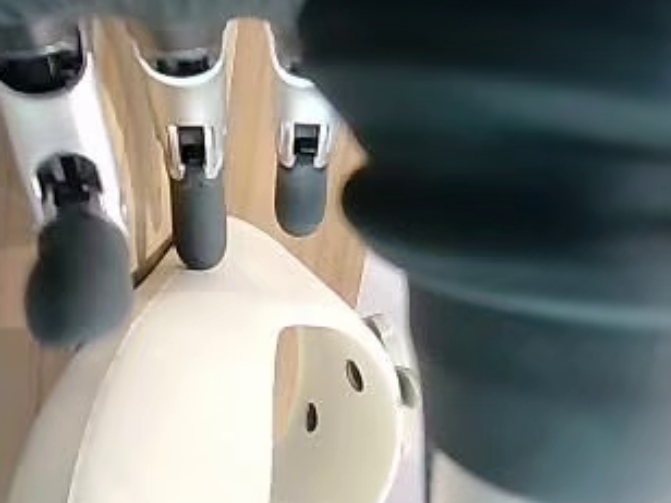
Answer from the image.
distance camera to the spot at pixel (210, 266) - 138mm.
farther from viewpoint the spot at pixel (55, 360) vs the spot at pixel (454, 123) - The spot at pixel (55, 360).
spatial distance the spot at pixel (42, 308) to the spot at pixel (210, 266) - 49mm.
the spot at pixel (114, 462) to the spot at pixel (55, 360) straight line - 65mm.
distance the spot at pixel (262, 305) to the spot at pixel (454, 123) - 93mm.
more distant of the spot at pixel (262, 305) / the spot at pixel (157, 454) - The spot at pixel (262, 305).
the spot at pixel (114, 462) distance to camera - 100mm.
